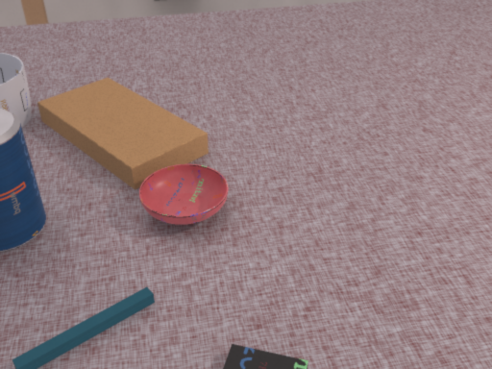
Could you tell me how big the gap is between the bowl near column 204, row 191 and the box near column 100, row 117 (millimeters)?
18

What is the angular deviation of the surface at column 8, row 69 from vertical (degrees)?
2

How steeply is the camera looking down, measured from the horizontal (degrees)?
36

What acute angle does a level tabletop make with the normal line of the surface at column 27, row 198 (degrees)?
0

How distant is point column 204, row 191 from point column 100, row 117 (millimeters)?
169

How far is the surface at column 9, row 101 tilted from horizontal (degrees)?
88

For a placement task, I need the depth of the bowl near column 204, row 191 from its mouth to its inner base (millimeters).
22

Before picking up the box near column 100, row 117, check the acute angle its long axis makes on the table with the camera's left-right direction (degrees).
46

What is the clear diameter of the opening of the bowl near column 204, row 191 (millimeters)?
82

